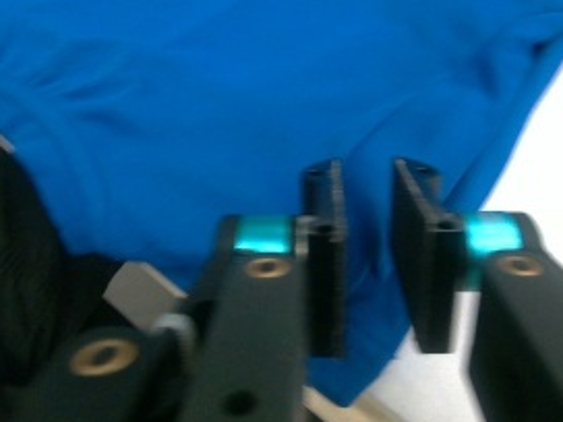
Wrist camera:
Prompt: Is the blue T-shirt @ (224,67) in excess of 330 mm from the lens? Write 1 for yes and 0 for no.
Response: 0

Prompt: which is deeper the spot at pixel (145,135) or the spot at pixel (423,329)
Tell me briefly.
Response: The spot at pixel (145,135) is further.

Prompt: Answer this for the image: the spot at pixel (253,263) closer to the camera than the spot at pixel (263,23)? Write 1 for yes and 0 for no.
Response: 1

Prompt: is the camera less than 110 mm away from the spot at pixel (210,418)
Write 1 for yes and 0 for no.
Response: 1

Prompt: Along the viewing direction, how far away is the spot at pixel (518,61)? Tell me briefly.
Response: The depth is 172 mm.

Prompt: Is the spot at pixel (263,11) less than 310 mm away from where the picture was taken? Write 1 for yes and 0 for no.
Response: 1

